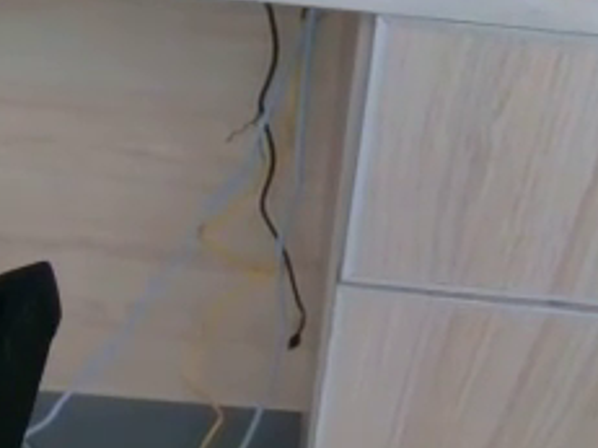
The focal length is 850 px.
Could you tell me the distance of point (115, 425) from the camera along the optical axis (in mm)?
1253

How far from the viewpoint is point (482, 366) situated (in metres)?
0.393

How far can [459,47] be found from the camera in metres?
0.277

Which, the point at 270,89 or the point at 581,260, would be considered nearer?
the point at 581,260

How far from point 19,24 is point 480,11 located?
27.92 inches

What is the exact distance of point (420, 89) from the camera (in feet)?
0.955

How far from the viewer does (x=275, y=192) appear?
97.9 cm

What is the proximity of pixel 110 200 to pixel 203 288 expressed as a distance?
17.1cm

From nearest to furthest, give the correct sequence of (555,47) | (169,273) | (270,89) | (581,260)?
(555,47) < (581,260) < (270,89) < (169,273)

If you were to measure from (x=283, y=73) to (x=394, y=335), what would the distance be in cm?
52.8

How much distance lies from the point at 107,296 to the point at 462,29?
0.931 meters

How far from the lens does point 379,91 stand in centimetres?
29.3

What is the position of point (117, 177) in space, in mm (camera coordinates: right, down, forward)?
(-198, -49, 1004)

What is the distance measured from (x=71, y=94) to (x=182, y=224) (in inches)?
7.80

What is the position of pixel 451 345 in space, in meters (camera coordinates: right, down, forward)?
(0.069, 0.054, 0.383)

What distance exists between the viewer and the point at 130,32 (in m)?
0.879

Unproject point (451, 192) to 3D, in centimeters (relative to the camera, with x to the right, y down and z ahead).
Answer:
(5.7, -1.1, 32.1)

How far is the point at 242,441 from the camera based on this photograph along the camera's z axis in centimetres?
124.2

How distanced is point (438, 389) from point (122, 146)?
0.640 metres

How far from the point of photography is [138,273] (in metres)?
1.109

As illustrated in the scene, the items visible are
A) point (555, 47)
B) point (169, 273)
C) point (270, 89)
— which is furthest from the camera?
point (169, 273)

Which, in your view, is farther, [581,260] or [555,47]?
[581,260]
